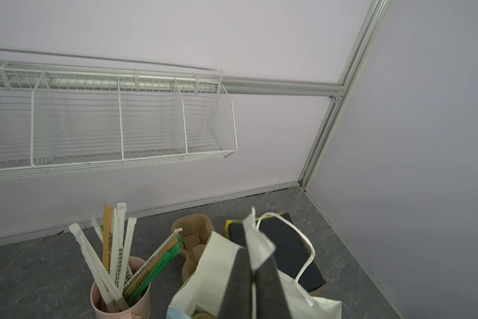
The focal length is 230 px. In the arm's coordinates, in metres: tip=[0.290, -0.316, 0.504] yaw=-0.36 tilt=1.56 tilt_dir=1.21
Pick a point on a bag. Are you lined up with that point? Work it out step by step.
Bag: at (315, 312)
Where the gripper would land if it went straight down: below the picture
Offset right in the picture ≈ 0.158 m
Offset up in the picture ≈ 0.116 m
Picture right, in the arm's axes = (cos(yaw), sin(yaw)) = (cos(-0.36), sin(-0.36)) = (0.936, -0.352)
Picture up, in the arm's axes = (-sin(yaw), cos(yaw)) = (0.352, 0.936)
Move = offset right × picture right + offset up × picture up = 0.158 × (0.936, -0.352) + 0.116 × (0.352, 0.936) = (0.189, 0.053) m
New position = tip + move = (0.290, -0.316) + (0.189, 0.053) = (0.479, -0.263) m
Distance to move = √(0.189² + 0.053²) = 0.196 m
Lined up (within 0.02 m)? 0.196 ≥ 0.02, so no
